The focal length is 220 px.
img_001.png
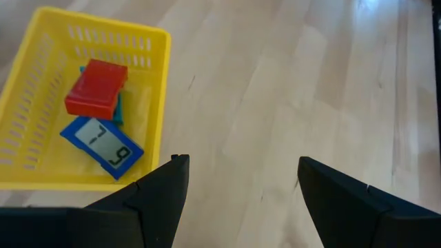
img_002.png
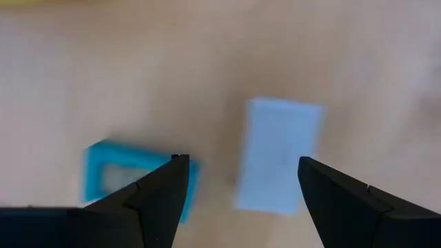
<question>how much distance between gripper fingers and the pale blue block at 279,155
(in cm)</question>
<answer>3</answer>
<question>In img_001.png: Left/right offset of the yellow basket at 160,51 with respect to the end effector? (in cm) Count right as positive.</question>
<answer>-7</answer>
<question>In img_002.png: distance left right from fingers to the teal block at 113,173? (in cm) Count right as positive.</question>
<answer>-8</answer>
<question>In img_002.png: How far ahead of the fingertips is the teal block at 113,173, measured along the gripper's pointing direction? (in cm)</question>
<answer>2</answer>
